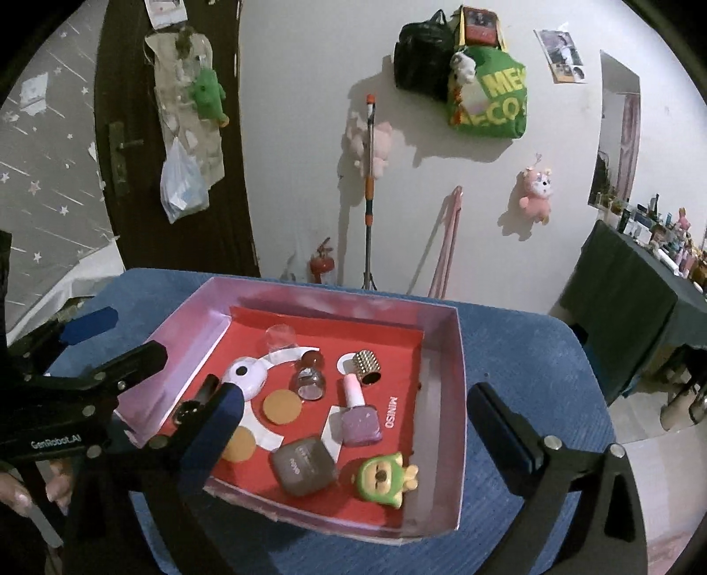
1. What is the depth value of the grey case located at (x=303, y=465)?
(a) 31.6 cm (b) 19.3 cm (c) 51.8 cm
b
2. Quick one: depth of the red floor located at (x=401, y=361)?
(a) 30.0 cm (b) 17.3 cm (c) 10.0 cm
a
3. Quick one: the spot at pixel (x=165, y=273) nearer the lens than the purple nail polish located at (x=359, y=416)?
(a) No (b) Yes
a
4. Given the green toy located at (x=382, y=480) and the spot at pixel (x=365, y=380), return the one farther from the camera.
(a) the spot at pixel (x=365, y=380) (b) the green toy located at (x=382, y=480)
a
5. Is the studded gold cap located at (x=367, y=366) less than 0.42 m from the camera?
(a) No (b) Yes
b
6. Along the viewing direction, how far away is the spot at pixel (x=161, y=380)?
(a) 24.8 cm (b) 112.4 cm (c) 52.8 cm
a
